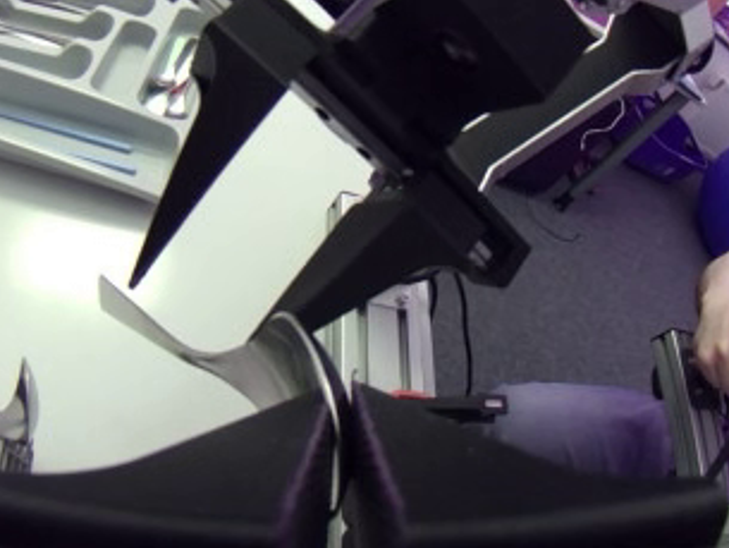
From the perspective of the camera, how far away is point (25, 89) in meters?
0.426

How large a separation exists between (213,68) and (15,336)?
33.6 cm

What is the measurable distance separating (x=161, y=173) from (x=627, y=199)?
2380 mm

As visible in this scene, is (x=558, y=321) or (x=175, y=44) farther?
(x=558, y=321)

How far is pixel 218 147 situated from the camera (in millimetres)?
149

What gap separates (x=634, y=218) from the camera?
2297 mm

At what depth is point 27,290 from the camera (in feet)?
1.253

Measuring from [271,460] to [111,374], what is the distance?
38.0 cm

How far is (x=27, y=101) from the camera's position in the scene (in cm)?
43.8

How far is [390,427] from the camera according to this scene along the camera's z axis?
78 millimetres

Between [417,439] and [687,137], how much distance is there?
10.419 feet

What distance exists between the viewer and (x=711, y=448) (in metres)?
0.544

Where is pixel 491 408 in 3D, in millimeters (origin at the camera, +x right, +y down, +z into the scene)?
(108, 114, 444)

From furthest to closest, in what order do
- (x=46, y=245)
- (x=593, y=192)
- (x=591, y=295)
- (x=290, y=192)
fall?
1. (x=593, y=192)
2. (x=591, y=295)
3. (x=290, y=192)
4. (x=46, y=245)

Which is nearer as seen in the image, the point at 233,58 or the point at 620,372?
the point at 233,58

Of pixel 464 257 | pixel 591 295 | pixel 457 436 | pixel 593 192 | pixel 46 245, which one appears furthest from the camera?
pixel 593 192

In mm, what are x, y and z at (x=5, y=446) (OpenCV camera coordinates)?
(-192, 96, 236)

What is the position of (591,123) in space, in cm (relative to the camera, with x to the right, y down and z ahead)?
(74.6, -48.5, 161.6)

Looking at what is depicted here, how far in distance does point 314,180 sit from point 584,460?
1.807 feet

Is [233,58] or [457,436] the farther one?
[233,58]

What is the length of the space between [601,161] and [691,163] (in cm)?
97.2

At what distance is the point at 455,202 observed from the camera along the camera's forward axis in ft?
0.604

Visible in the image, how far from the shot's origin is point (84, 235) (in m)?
0.428
